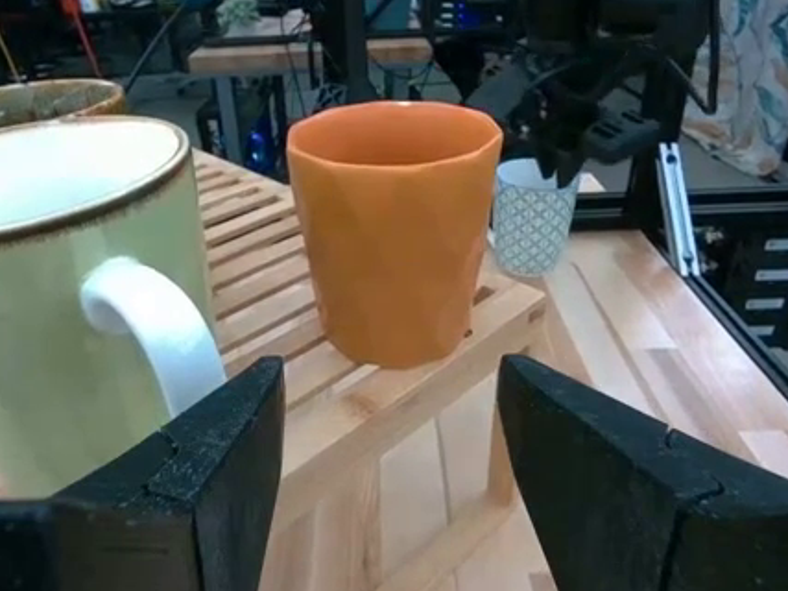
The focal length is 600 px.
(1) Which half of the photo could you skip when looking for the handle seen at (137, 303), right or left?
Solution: Right
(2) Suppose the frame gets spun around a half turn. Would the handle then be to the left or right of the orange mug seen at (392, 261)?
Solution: Right
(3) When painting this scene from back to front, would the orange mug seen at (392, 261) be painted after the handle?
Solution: No
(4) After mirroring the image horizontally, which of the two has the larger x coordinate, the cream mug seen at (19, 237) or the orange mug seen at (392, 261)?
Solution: The cream mug
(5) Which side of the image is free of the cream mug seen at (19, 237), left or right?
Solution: Right
